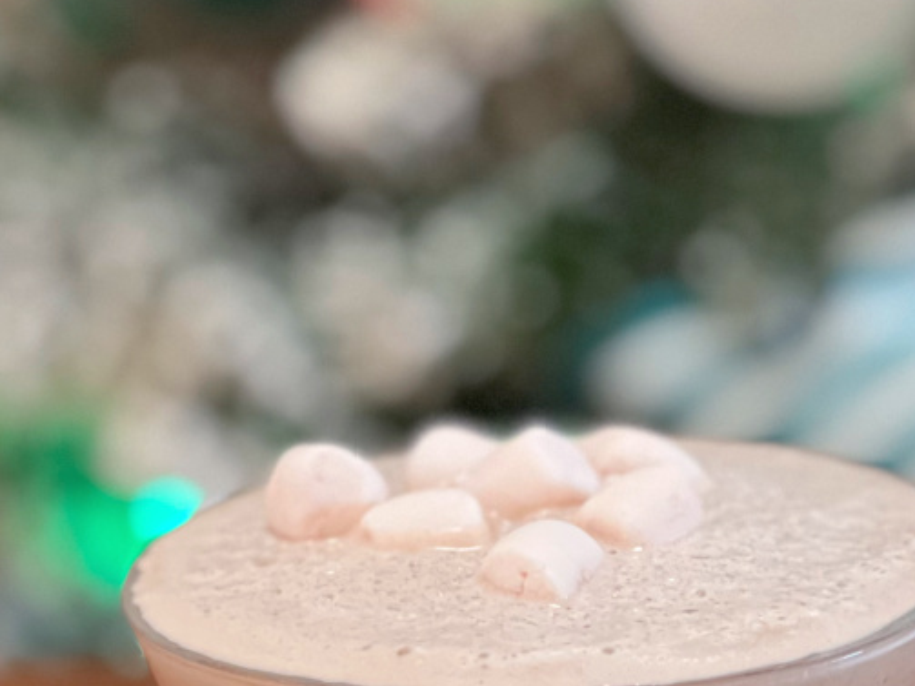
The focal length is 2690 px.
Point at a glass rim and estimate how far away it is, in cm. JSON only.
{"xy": [814, 659], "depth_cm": 29.9}
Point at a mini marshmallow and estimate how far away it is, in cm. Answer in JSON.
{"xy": [533, 475], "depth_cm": 34.1}
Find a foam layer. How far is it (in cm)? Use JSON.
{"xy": [613, 634], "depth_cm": 30.0}
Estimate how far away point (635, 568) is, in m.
0.321
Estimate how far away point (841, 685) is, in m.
0.305
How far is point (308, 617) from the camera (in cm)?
31.1
